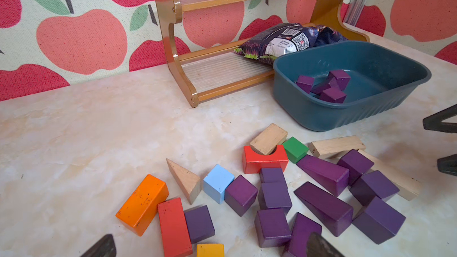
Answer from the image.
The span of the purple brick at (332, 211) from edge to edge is 0.03 metres.
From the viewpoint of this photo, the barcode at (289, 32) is 0.42 metres away.
